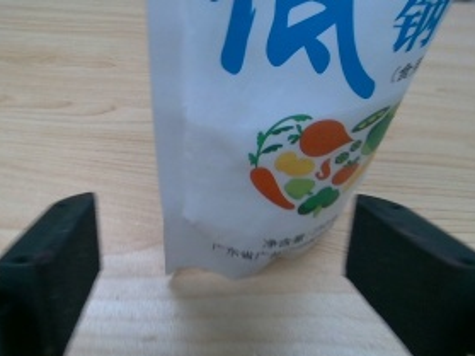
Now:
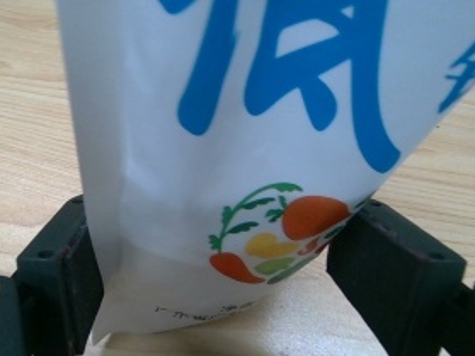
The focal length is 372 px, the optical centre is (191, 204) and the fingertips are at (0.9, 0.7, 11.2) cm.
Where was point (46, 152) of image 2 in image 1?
[55, 169]
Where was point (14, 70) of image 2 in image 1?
[17, 102]
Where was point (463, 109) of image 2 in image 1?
[414, 100]
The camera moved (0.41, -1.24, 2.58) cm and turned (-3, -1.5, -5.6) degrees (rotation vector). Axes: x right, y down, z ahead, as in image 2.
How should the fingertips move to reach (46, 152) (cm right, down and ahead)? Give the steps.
Same point in image 1: (55, 169)
Lens distortion: small
Without the rotation = (55, 169) rotated by (3, 1.5, 5.6) degrees = (70, 137)
Disparity in x = 70 - 46 = 24 px
Pixels from centre = 70 - 191 = -121 px
Depth = (focal length * move right - pixels from centre * move ahead) / disparity = (372 * 0.41 - (-121) * 2.58) / 24 = (152.52 - (-312.18)) / 24 = 464.7 / 24 = 19.4 cm
Right of the camera = (x - centre x) * depth / focal length = (46 - 191) * 19.4 / 372 = -7.6 cm
Down from the camera = (y - centre y) * depth / focal length = (152 - 204) * 19.4 / 372 = -2.7 cm
From the fingertips = (right, down, depth) - fingertips = (-7.6, -2.7, 19.4) - (0.9, 0.7, 11.2) = (-8.5, -3.4, 8.2) cm
Between the fingers? no
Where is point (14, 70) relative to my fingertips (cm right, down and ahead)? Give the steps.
Same point in image 1: (17, 102)
Lens distortion: small
Without the rotation = (17, 102) rotated by (3, 1.5, 5.6) degrees = (38, 66)
Disparity in x = 38 - 14 = 24 px
Pixels from centre = 38 - 191 = -153 px
Depth = (focal length * move right - pixels from centre * move ahead) / disparity = (372 * 0.41 - (-153) * 2.58) / 24 = (152.52 - (-394.74)) / 24 = 547.26 / 24 = 22.8 cm
Right of the camera: about -11.0 cm
Down from the camera: about -8.3 cm
From the fingertips = (right, down, depth) - fingertips = (-11.0, -8.3, 22.8) - (0.9, 0.7, 11.2) = (-11.9, -9.0, 11.6) cm
Between the fingers? no
